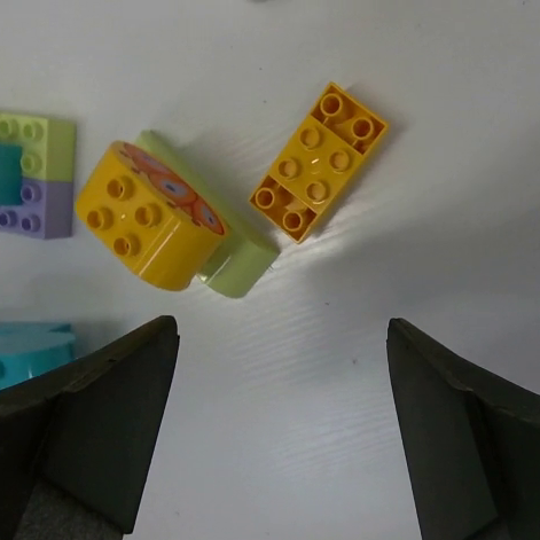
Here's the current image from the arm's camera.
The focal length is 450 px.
Q: To put the purple brick at (44,214) on the opposite side of the pale green lego at (245,255) in the camera's view, should it be moved left or right?
A: right
Q: To line the pale green lego at (245,255) up vertically with the purple brick at (44,214) in the picture, must the pale green lego at (245,255) slide to the left?
A: yes
